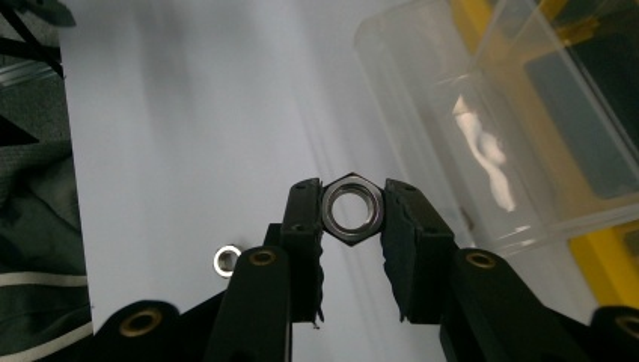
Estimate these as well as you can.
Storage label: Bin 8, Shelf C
<question>Which of the hex nut seen at <351, 208> and pixel <198, 29> is at the greater distance from the camera?</question>
<answer>pixel <198, 29></answer>
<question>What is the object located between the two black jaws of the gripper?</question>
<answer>A metal hex nut.</answer>
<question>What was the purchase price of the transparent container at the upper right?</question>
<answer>The photo cannot show its price.</answer>
<question>how far apart pixel <80, 133> and the hex nut seen at <351, 208>
Answer in m. A rough figure will do. Number only.</question>
<answer>0.24</answer>
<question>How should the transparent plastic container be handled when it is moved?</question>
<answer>Gently, without squeezing its thin walls.</answer>
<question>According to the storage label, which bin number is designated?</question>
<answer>The label designates bin 8.</answer>
